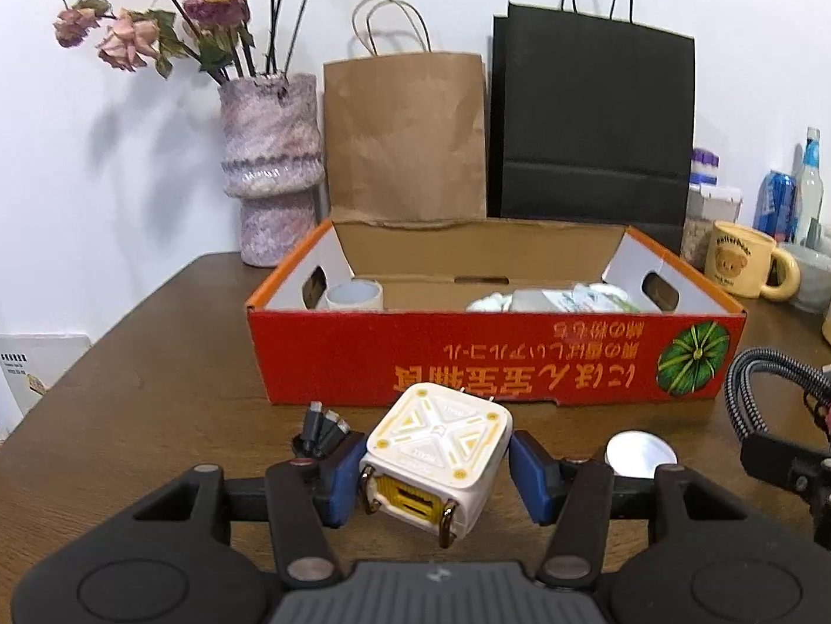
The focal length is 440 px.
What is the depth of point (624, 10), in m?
0.475
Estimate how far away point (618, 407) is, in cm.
27.9
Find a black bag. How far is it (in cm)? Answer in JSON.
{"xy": [596, 123], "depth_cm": 46.0}
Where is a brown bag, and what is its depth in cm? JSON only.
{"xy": [405, 135], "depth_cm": 50.7}
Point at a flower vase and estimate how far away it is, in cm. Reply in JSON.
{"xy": [270, 170], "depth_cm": 46.2}
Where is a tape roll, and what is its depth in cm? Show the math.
Pixel: (354, 297)
Endpoints: (323, 295), (383, 295)
Size in the image = 383 - 323 = 60 px
Actual size ≈ 4.8 cm
Distance = focal length × actual size / size in the image = 440 × 4.8 / 60 = 35.2 cm
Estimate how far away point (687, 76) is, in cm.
42.2
